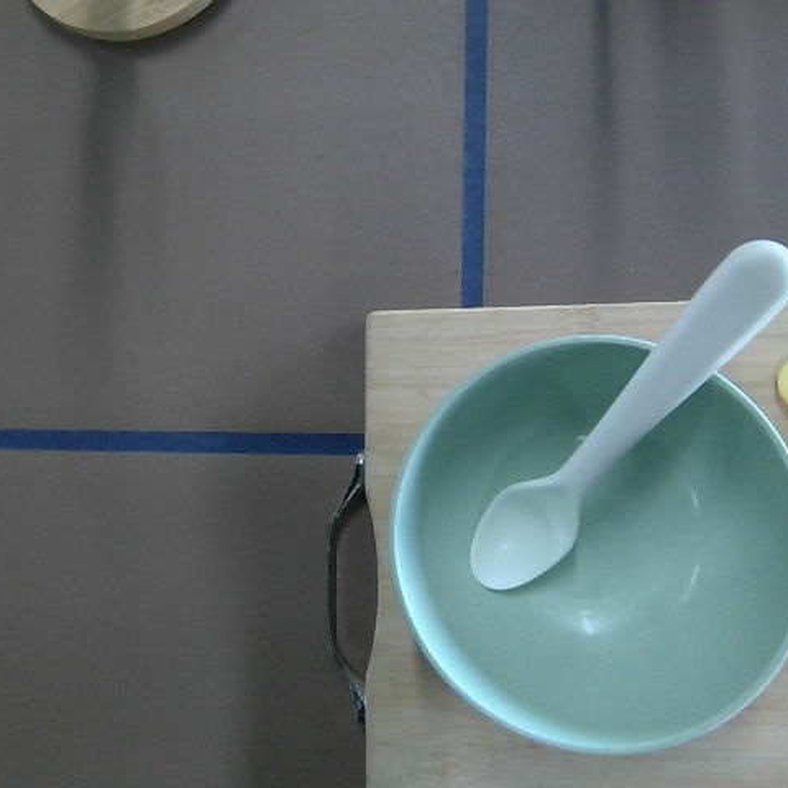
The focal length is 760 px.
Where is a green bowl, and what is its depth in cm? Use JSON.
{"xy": [662, 624], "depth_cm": 27.7}
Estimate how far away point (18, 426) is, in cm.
37.0
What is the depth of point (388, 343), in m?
0.334
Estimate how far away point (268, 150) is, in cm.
36.4
